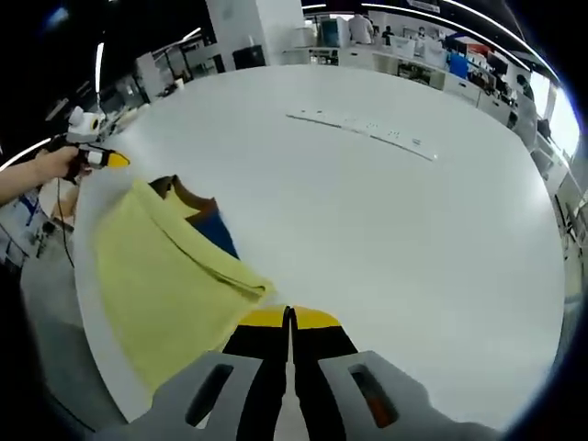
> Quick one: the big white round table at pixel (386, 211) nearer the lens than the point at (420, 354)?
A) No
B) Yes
A)
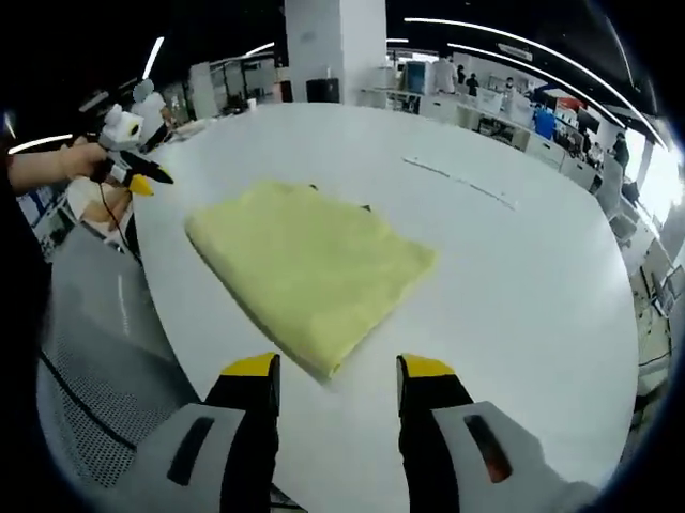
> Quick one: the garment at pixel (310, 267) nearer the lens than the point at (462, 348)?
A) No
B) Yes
A)
